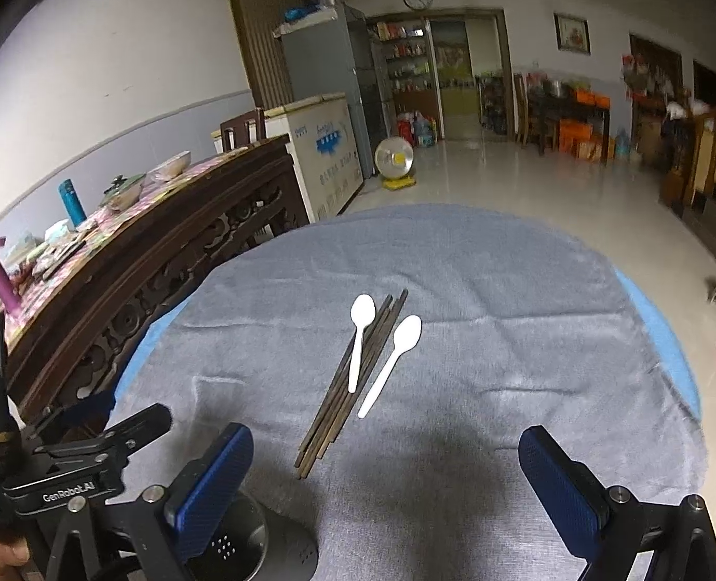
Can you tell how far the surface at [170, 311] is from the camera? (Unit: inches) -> About 22.6 in.
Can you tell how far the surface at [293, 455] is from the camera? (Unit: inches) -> About 11.2 in.
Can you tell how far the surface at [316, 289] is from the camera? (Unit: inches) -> About 20.0 in.
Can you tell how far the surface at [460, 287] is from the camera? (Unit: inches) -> About 17.3 in.
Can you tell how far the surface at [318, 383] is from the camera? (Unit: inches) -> About 14.0 in.
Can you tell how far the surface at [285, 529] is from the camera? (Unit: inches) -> About 6.7 in.
